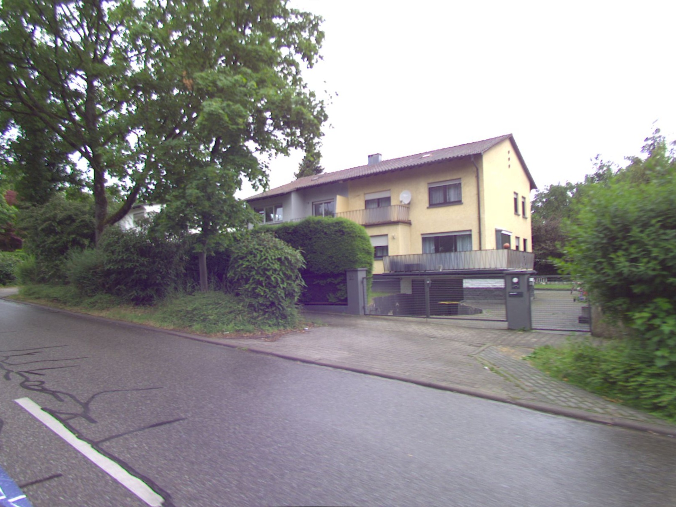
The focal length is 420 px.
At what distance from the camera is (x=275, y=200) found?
3013cm

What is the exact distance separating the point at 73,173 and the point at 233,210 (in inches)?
627

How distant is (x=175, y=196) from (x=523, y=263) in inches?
637

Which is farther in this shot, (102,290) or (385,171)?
(385,171)

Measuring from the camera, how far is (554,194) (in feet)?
193

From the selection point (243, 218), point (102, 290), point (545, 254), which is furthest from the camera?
point (545, 254)

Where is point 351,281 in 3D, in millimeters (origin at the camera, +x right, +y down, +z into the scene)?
(391, 787, 12106)

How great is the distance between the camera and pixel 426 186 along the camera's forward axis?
24.7m

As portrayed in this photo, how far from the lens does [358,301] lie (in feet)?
39.3

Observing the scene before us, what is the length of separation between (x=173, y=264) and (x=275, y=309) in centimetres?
579

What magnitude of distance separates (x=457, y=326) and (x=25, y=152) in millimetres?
18818

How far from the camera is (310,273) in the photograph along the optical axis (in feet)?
43.1

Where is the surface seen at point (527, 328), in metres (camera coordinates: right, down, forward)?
(4.11, 1.59, 9.41)

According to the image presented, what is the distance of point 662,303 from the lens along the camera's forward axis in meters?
5.02

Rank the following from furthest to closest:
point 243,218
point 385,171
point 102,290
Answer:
point 385,171
point 102,290
point 243,218

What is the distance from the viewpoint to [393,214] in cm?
2433

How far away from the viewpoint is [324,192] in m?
29.1

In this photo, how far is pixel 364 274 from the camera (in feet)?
40.0

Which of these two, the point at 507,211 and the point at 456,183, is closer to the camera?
the point at 456,183

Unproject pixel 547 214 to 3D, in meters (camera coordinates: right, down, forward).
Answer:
(27.29, -4.89, 56.50)

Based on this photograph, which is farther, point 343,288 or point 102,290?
point 102,290

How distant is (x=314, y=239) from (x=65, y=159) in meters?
15.0

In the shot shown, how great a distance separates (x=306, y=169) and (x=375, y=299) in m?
41.7
